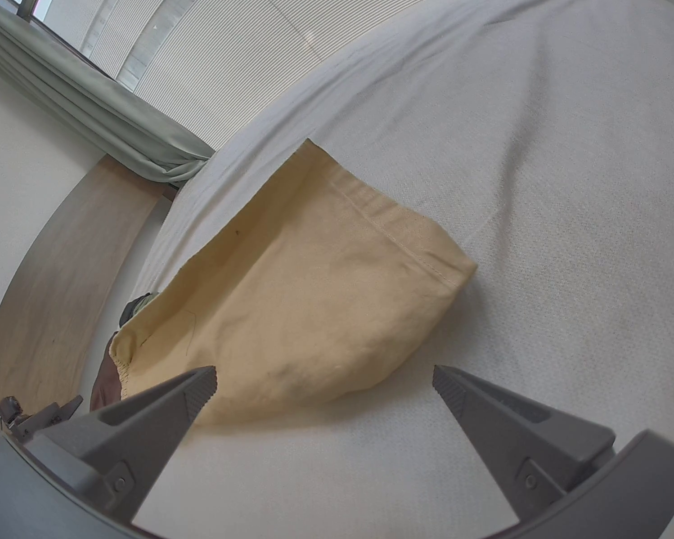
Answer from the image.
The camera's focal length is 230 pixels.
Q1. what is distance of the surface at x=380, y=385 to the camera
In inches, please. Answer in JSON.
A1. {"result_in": 4.9}

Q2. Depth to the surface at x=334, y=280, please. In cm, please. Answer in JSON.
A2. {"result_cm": 16.1}

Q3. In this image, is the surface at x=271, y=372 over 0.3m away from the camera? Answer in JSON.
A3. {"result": false}

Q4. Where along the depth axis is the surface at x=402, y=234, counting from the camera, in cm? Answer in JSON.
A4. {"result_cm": 14.1}

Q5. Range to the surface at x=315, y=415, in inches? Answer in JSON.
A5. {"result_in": 5.5}

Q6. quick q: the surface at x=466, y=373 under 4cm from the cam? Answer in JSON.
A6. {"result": false}

